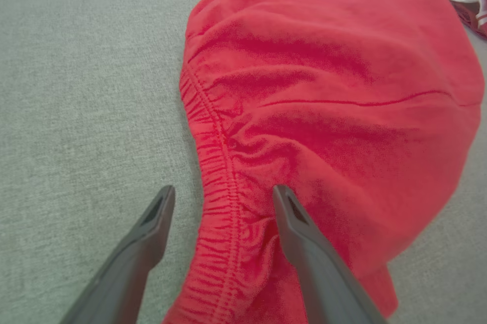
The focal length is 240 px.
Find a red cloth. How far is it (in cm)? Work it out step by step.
Position in the image: (332, 82)
Edges: (200, 165), (453, 190)
Size in the image = √((453 - 200)² + (190 - 165)²) = 254 px
True size ≈ 14.1 cm
Depth = focal length · true size / size in the image = 240 · 14.1 / 254 = 13.3 cm
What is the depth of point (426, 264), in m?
0.14
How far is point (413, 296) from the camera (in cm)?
13.2
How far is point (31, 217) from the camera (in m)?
0.11
